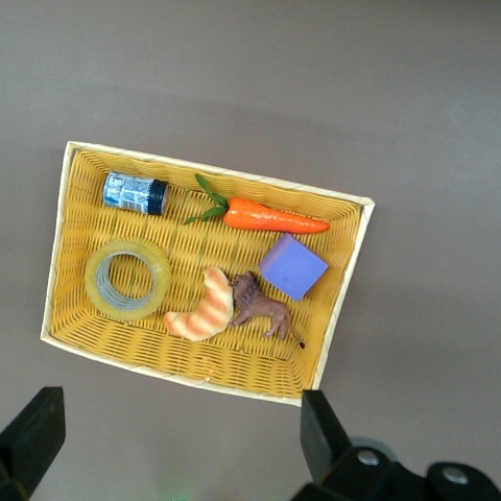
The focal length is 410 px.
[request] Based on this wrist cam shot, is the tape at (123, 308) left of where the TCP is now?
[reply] Yes
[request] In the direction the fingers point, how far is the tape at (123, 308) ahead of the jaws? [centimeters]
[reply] 38.7 centimeters
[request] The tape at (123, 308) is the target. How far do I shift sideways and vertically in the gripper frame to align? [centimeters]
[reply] Left by 10.9 centimeters, down by 6.3 centimeters
